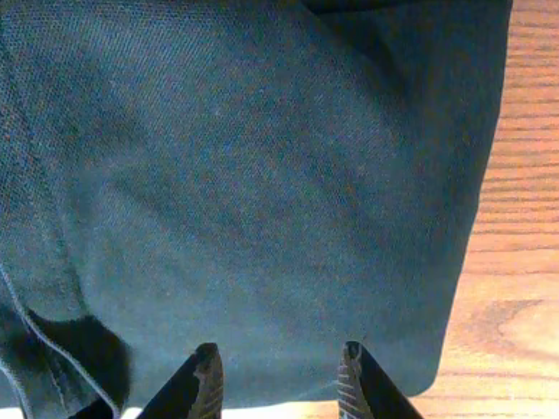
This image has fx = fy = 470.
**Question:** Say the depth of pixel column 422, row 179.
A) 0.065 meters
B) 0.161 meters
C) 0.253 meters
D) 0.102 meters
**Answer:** B)

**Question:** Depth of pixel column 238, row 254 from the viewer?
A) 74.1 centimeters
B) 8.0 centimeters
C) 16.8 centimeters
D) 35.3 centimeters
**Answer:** C)

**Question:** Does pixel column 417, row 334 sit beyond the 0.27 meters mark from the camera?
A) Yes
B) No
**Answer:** B)

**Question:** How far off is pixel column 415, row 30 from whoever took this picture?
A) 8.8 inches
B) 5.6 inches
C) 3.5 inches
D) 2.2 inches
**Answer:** B)

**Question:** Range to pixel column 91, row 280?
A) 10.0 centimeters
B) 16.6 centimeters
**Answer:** B)

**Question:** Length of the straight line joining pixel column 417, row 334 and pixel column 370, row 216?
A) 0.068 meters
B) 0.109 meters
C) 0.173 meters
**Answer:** A)

